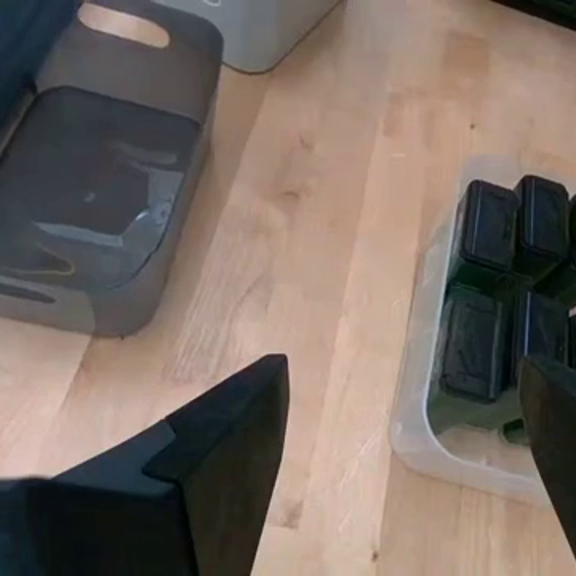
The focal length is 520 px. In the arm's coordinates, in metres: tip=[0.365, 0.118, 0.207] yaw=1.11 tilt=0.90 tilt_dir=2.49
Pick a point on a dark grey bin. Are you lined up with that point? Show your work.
Dark grey bin: at (23, 160)
Where the gripper would land if lowered vertically: (292, 513)
Offset right in the image ≈ -0.193 m
Offset up in the image ≈ 0.206 m
Image right, in the arm's axes = (cos(yaw), sin(yaw)) = (cos(1.11), sin(1.11)) = (0.445, 0.896)
Image up, in the arm's axes = (-sin(yaw), cos(yaw)) = (-0.896, 0.445)
Move = offset right × image right + offset up × image up = -0.193 × (0.445, 0.896) + 0.206 × (-0.896, 0.445) = (-0.270, -0.081) m
New position = tip + move = (0.365, 0.118) + (-0.270, -0.081) = (0.095, 0.037) m
Distance to move = √((-0.270)² + (-0.081)²) = 0.282 m
Lined up (within 0.02 m)? 0.282 ≥ 0.02, so no
